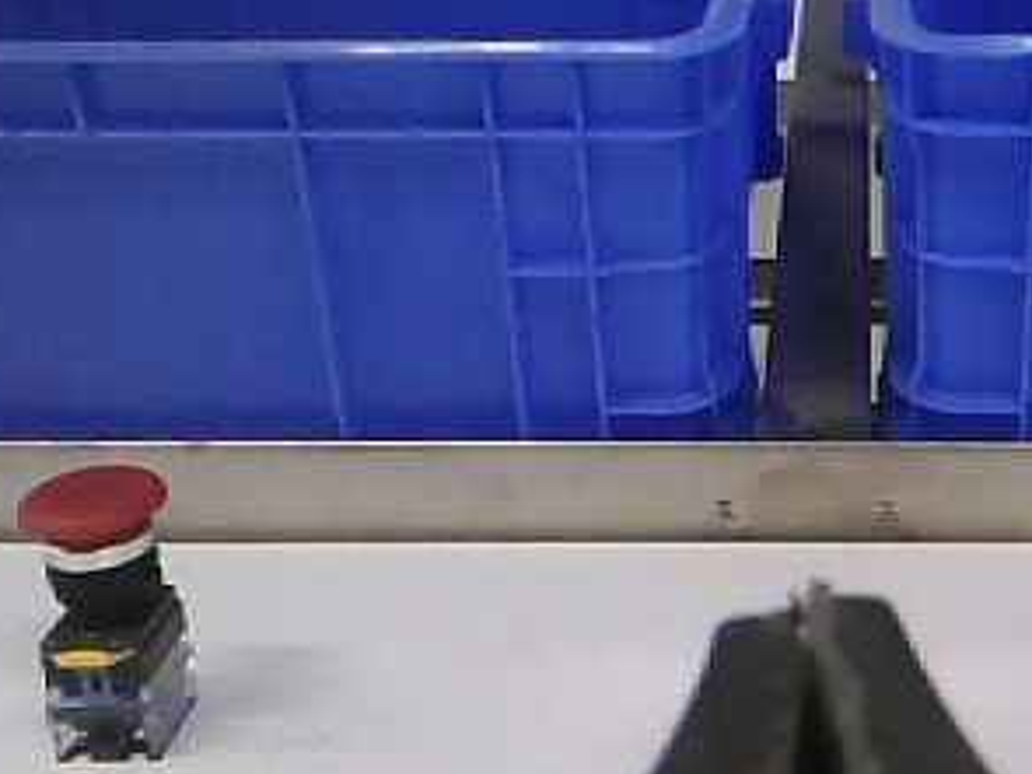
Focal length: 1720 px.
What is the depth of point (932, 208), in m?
0.560
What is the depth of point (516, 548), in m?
0.599
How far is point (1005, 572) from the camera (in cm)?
57.5
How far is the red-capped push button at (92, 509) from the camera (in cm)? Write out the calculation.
Physical span ≈ 3.6 cm
Endpoints: (19, 509), (159, 509)
Span in the image = 159 - 19 = 140 px
Distance = focal length × physical span / span in the image = 1720 × 3.6 / 140 = 44.2 cm
